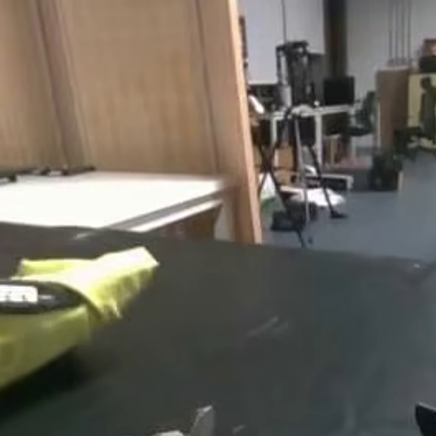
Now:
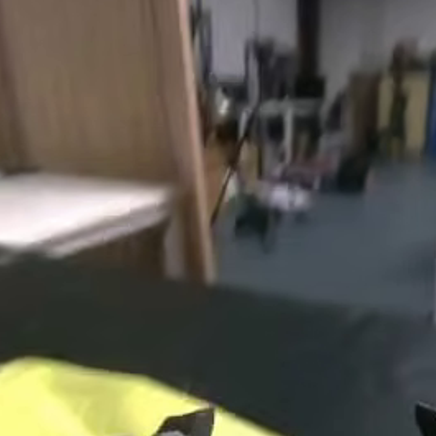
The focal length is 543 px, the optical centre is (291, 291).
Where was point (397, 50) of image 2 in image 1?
[425, 48]
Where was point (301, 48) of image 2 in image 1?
[329, 52]
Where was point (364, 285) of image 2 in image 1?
hidden
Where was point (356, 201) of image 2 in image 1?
[390, 198]
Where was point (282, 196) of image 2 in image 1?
[317, 193]
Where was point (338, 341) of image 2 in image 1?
[404, 285]
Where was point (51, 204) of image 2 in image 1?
[112, 195]
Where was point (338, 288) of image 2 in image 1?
hidden
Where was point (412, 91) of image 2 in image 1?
out of view
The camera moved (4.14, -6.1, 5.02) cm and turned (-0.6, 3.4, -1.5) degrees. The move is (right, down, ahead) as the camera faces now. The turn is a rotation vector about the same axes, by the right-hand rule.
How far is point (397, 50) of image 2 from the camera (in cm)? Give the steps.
Same point in image 1: (425, 48)
Lens distortion: small
With the camera's turn undone = (425, 48) rotated by (0.6, -3.4, 1.5) degrees = (398, 48)
Disparity in y = 48 - 50 = -2 px, too small to triangulate
Depth ≈ 677.1 cm
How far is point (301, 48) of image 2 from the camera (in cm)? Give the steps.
Same point in image 1: (329, 52)
Lens distortion: small
With the camera's turn undone = (329, 52) rotated by (0.6, -3.4, 1.5) degrees = (303, 47)
Disparity in x = 303 - 301 = 2 px, too small to triangulate
Depth ≈ 706.0 cm
